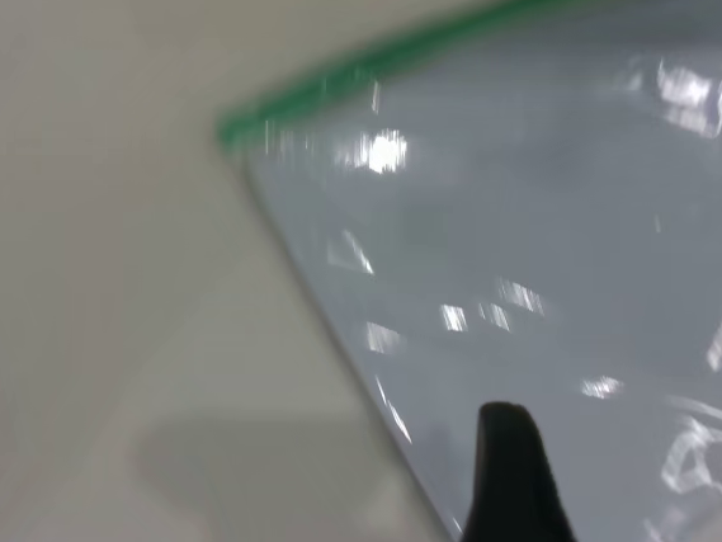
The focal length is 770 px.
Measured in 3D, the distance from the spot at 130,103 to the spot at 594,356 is 231 millimetres.
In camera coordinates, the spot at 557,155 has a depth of 357 millimetres.
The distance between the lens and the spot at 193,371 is 325 millimetres.
